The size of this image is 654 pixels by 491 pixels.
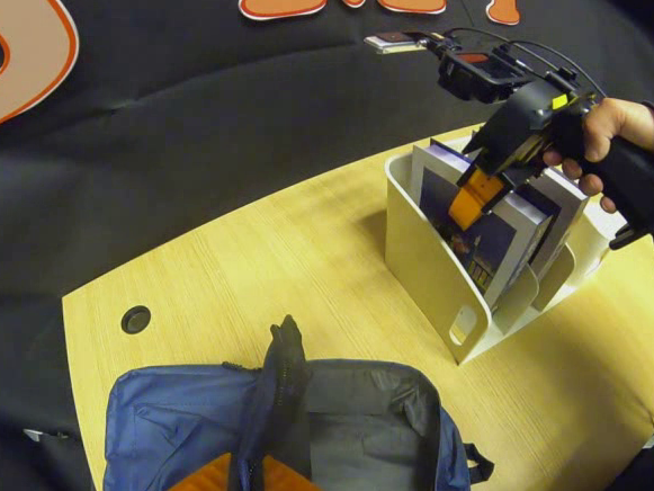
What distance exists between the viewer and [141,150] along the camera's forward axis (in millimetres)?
452

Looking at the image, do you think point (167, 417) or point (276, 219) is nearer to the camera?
point (167, 417)

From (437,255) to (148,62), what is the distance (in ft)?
1.429

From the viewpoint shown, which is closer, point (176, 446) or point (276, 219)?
point (176, 446)

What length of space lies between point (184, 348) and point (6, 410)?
488 mm

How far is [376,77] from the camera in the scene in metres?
0.597

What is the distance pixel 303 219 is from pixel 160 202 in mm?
258

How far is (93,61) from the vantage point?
303 mm

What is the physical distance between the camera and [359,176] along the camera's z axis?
74.6 cm

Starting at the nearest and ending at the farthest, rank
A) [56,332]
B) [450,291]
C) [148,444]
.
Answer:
[148,444]
[450,291]
[56,332]

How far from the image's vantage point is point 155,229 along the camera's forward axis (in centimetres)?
58.9

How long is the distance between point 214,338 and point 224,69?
0.448 metres

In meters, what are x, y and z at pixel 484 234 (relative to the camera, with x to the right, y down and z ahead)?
(0.174, -0.021, 0.370)

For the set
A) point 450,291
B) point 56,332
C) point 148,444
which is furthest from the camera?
point 56,332

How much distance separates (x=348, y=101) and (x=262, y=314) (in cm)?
45.4

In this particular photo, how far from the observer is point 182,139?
48.3cm

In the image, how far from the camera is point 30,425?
19.57 inches

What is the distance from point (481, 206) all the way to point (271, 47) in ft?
1.191

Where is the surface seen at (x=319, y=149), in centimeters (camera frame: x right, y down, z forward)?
(-0.7, -21.3, 68.2)

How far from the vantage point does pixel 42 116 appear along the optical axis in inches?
12.36

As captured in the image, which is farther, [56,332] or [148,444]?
[56,332]

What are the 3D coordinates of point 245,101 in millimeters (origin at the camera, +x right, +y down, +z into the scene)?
(-105, -250, 497)

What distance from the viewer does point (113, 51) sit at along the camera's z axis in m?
0.309
